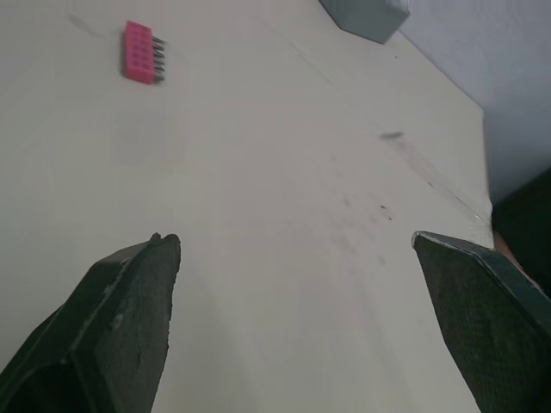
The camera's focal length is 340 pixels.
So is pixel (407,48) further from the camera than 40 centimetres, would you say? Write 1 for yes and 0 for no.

1

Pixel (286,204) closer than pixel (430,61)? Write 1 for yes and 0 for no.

1

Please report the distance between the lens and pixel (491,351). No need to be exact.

Around 7 centimetres.

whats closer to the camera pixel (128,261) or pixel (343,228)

pixel (128,261)

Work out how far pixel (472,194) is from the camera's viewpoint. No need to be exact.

39 centimetres or so.

